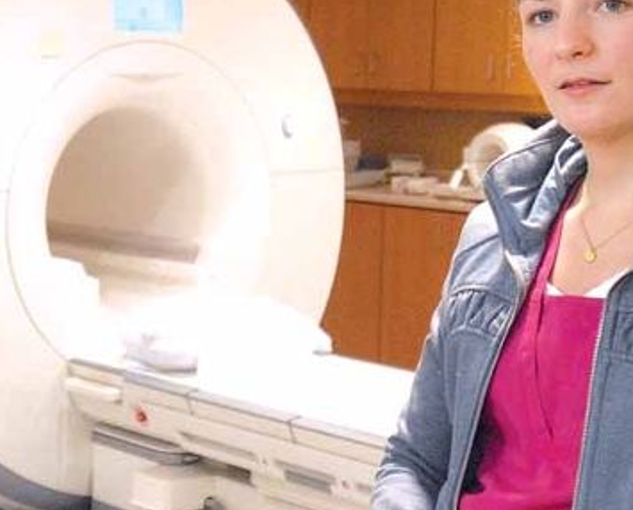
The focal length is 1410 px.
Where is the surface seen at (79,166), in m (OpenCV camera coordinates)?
(-0.68, -0.25, 4.03)

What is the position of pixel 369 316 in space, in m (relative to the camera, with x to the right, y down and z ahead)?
(0.21, 0.24, 5.46)

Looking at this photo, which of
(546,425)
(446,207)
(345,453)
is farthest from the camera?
(446,207)

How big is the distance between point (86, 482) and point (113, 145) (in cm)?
97

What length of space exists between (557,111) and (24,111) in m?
2.18

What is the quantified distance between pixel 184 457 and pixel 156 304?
62cm

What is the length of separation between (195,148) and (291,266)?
403mm

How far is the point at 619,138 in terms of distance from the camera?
1.19m

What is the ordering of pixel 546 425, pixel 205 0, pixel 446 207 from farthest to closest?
pixel 446 207 → pixel 205 0 → pixel 546 425

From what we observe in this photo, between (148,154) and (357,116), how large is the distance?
8.49 ft

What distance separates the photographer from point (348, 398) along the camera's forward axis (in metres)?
2.89

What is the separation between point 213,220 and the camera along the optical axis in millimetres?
3679

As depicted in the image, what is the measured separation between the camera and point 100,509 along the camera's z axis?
10.9ft

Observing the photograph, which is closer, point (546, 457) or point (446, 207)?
point (546, 457)

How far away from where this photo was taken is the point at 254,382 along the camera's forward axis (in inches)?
119

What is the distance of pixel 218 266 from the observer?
11.9 ft

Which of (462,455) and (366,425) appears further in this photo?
(366,425)

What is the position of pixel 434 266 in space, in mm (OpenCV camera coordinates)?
(434, 43, 5190)

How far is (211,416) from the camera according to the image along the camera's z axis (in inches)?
116

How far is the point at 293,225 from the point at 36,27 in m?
0.89

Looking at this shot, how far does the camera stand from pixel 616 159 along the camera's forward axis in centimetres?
121

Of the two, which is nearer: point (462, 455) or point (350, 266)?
point (462, 455)

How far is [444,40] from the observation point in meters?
5.32
